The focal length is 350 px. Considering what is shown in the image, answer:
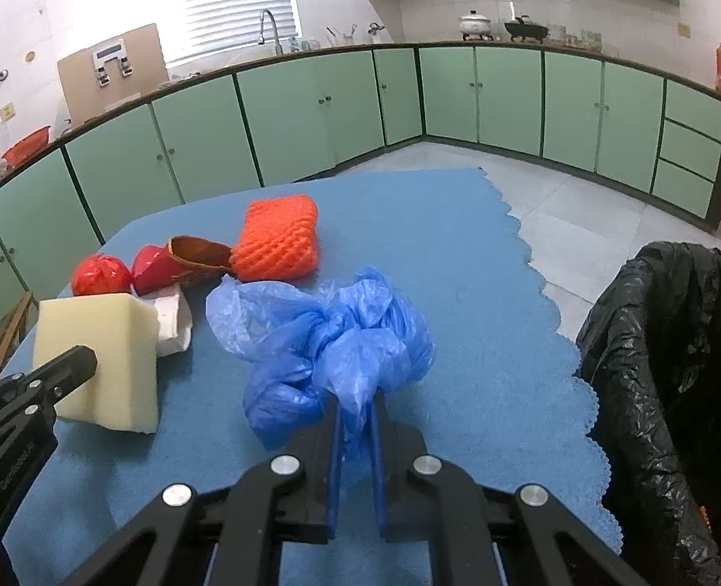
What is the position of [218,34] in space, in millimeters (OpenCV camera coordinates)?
(-856, -1608, 1561)

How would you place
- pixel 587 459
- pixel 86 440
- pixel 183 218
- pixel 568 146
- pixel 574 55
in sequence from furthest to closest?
pixel 568 146, pixel 574 55, pixel 183 218, pixel 86 440, pixel 587 459

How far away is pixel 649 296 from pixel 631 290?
0.070ft

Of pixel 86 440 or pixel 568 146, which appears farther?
pixel 568 146

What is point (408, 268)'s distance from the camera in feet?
0.88

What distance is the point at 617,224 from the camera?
1.24 metres

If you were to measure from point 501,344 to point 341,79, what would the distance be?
200.5 centimetres

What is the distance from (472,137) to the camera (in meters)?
2.10

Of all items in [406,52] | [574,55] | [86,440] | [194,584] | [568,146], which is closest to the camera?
[194,584]

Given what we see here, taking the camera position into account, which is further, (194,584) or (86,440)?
(86,440)

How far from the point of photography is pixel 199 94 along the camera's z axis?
128.5cm

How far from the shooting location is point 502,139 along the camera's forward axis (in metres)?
1.94

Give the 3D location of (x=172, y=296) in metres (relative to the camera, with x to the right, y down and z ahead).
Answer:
(-0.137, 0.001, 0.227)

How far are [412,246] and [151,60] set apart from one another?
177.8 centimetres

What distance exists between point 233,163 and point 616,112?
2015mm

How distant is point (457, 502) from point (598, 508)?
0.11m

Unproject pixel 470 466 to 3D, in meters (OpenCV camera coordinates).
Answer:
(0.051, 0.080, 0.141)

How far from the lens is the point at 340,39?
2.06 metres

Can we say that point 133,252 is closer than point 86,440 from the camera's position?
No

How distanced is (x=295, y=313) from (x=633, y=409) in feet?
0.56

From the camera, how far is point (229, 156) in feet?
5.02

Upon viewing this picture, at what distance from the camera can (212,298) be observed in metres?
0.15

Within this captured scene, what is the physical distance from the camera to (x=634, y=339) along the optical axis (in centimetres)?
15.2
